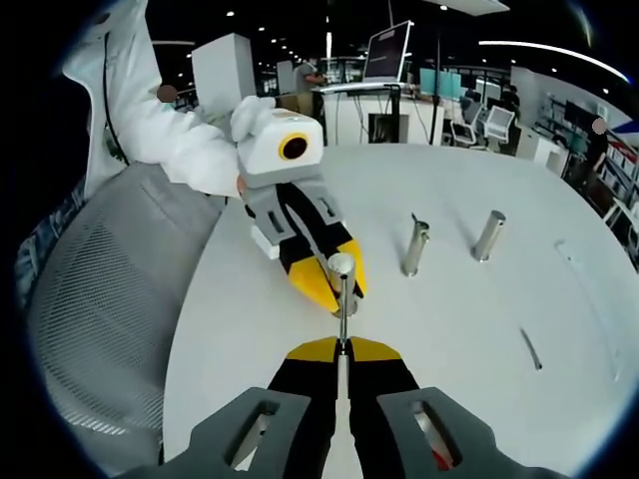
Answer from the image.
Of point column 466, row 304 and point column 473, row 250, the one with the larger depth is point column 473, row 250.
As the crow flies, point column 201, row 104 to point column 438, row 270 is 499.9 centimeters.
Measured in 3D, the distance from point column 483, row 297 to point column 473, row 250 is 7.2 centimeters.
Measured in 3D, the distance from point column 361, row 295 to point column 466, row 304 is 11.2 centimeters.
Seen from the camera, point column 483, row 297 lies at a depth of 17.8 centimeters.
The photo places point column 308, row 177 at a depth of 20.2 centimeters.
